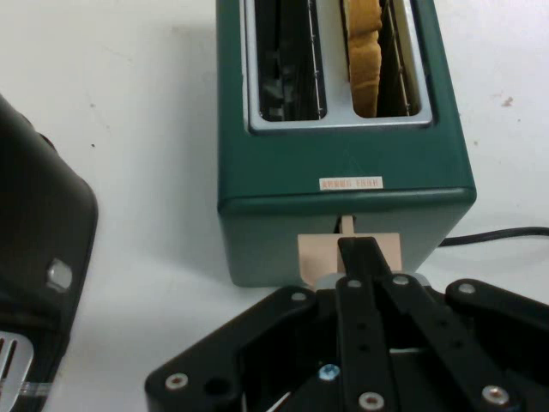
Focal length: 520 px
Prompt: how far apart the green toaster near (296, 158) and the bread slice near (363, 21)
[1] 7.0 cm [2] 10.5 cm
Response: [1] 7.0 cm

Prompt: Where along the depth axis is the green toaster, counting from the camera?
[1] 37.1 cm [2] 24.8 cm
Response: [2] 24.8 cm

